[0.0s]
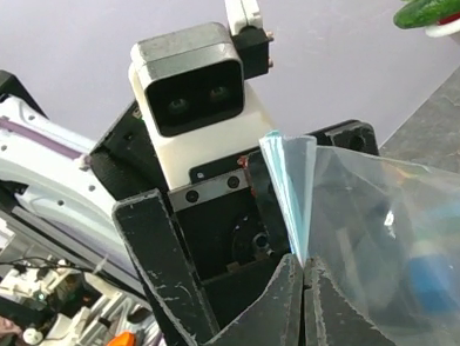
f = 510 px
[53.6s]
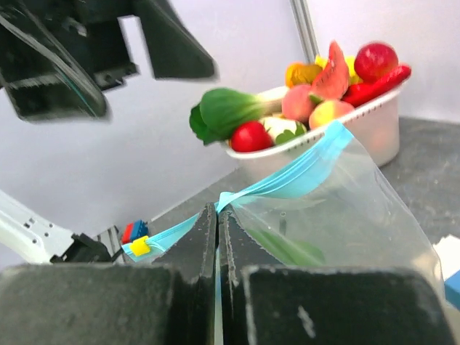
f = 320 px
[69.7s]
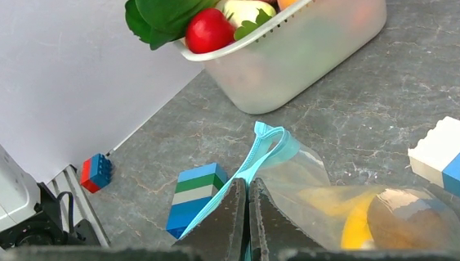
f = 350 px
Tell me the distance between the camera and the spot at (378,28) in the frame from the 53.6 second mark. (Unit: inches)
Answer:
about 28.2 in
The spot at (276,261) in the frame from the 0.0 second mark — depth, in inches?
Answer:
about 9.5 in
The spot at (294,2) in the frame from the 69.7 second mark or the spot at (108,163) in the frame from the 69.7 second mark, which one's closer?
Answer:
the spot at (294,2) in the frame from the 69.7 second mark
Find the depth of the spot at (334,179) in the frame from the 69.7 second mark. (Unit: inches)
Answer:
about 16.6 in
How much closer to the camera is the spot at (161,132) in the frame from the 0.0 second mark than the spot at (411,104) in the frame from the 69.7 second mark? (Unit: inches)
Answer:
8.1 in
